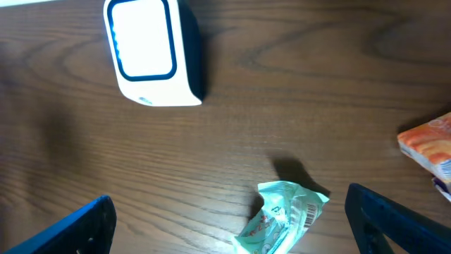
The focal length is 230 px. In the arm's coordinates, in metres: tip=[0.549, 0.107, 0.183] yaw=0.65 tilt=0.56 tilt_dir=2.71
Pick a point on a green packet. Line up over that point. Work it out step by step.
Green packet: at (279, 225)
Spot straight below the gripper: (268, 164)
Gap right in the image ~ 0.015 m
Gap up in the image ~ -0.059 m
Image right, in the arm's axes = (cos(yaw), sin(yaw)) = (cos(0.65), sin(0.65)) = (0.796, 0.605)
Image up, in the arm's axes = (-sin(yaw), cos(yaw)) = (-0.605, 0.796)
Move = gap right * image right + gap up * image up = 0.015 * (0.796, 0.605) + (-0.059) * (-0.605, 0.796) = (0.048, -0.038) m
Goal = tip + move = (0.549, 0.107) + (0.048, -0.038) = (0.597, 0.069) m
Length of the move = sqrt(0.048**2 + (-0.038)**2) = 0.061 m
Lined up to begin with (within 0.02 m)? 0.061 >= 0.02, so no
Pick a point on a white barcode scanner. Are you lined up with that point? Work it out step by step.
White barcode scanner: at (152, 28)
Spot straight below the gripper: (268, 164)
Gap right in the image ~ -0.106 m
Gap up in the image ~ 0.140 m
Image right, in the arm's axes = (cos(yaw), sin(yaw)) = (cos(0.65), sin(0.65)) = (0.796, 0.605)
Image up, in the arm's axes = (-sin(yaw), cos(yaw)) = (-0.605, 0.796)
Move = gap right * image right + gap up * image up = -0.106 * (0.796, 0.605) + 0.140 * (-0.605, 0.796) = (-0.169, 0.047) m
Goal = tip + move = (0.549, 0.107) + (-0.169, 0.047) = (0.380, 0.154) m
Length of the move = sqrt((-0.169)**2 + 0.047**2) = 0.175 m
Lined up (within 0.02 m)? 0.175 >= 0.02, so no
